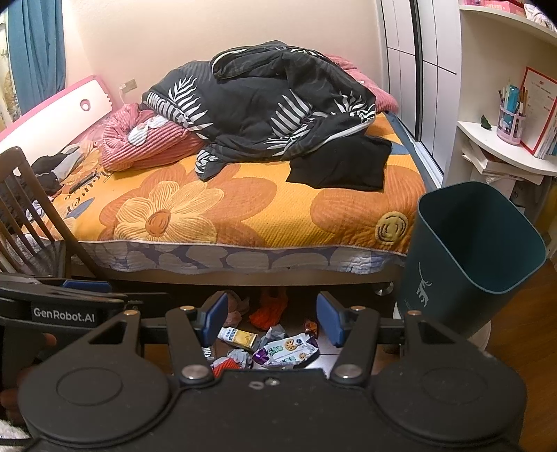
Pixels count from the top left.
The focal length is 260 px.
Operator: How far is the dark quilt seen at (272, 101) from me, looking through this camera in centimetres? A rough figure will do. Answer in JSON.
Robot: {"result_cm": 64}
Operator: Tell me the distance from the camera to point (393, 303). (Unit: centimetres) A rough figure will do. Answer in JSON.
Robot: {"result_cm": 75}
Operator: The dark teal bin seen at (466, 257) — depth in centimetres? A rough figure will do. Answer in JSON.
Robot: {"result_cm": 49}
Operator: From the camera, how far is point (276, 143) in centimetres? A rough figure will do. Answer in JSON.
Robot: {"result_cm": 65}
Operator: Estimate the distance from the camera to point (396, 244). (Unit: centimetres) A rough figure will do. Answer in JSON.
Robot: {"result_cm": 50}
Operator: How far from the camera would you say point (126, 57) is in centimetres? A rough figure will do. Answer in JSON.
Robot: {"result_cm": 146}
Operator: Distance of point (461, 273) from the lens in centimetres? A rough figure will do. Answer in JSON.
Robot: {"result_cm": 28}
